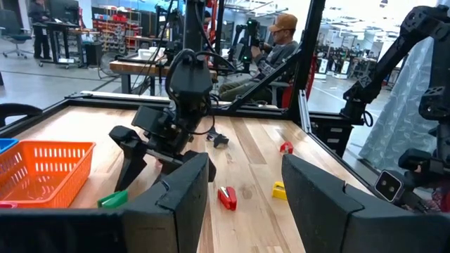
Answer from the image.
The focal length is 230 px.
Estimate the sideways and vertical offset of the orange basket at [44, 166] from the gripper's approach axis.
31.3 centimetres left, 13.1 centimetres down
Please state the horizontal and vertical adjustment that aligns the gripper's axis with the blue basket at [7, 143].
34.8 centimetres left, 8.3 centimetres down
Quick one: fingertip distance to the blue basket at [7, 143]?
approximately 42.0 centimetres
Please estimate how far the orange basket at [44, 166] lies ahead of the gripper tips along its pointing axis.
approximately 23.2 centimetres
